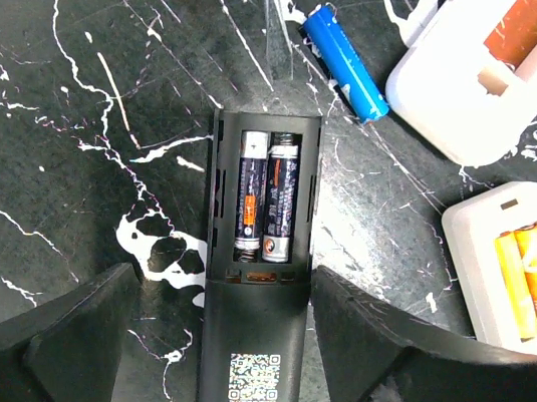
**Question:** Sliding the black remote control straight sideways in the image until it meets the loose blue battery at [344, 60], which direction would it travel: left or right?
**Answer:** right

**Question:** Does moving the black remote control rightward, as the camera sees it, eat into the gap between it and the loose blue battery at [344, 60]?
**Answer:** yes

